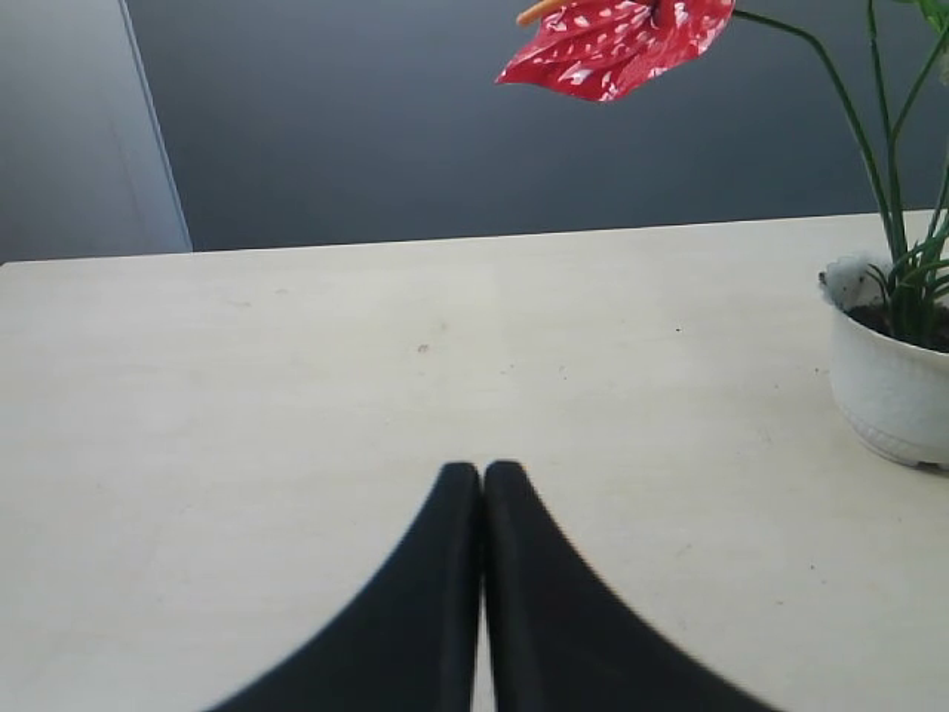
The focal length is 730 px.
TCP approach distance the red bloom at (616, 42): 247 mm.
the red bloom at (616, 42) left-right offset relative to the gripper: 62 mm right.
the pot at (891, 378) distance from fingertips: 354 mm.
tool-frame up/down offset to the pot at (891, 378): 94 mm down.
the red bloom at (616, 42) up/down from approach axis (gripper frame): 74 mm up.
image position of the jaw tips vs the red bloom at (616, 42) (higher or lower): Lower.
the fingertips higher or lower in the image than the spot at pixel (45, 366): Lower.
